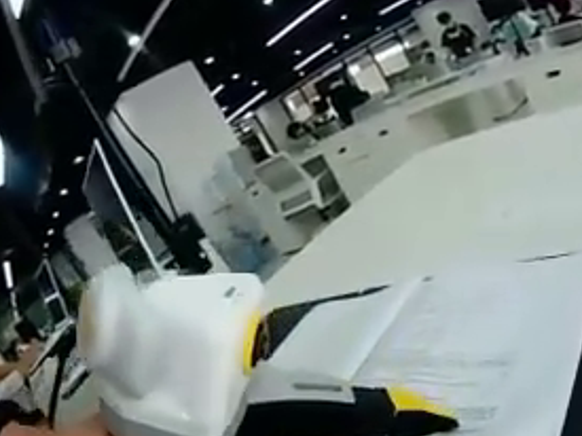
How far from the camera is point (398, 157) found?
9.058ft

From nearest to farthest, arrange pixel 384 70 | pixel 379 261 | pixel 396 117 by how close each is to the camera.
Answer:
1. pixel 379 261
2. pixel 396 117
3. pixel 384 70

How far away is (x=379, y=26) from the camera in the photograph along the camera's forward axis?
5.626 metres

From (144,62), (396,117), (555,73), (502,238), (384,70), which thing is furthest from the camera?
(384,70)

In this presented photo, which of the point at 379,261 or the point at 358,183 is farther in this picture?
the point at 358,183

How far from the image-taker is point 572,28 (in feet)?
10.559

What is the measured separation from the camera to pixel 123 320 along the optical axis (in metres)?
0.152

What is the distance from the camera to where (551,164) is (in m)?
0.582

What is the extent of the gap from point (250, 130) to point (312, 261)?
16.751ft

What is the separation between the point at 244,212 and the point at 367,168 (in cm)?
169.3

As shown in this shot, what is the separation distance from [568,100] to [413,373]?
7.302 ft

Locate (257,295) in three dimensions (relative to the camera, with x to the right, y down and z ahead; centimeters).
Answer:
(-1.4, 3.1, 18.3)

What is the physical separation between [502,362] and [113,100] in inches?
205.26

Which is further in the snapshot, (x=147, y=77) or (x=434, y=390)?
(x=147, y=77)

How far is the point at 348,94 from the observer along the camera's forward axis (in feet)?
16.646

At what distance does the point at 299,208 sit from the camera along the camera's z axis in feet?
11.847

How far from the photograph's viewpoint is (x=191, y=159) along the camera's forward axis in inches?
183.86

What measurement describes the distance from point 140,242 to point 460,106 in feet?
9.757

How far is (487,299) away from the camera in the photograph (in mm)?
343

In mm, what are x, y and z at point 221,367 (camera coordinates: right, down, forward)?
(-27, 53, 156)

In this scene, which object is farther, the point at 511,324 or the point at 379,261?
the point at 379,261

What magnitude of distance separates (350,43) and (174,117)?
2.490 m

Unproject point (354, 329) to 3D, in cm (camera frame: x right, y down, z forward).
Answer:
(6.4, 11.3, 44.2)
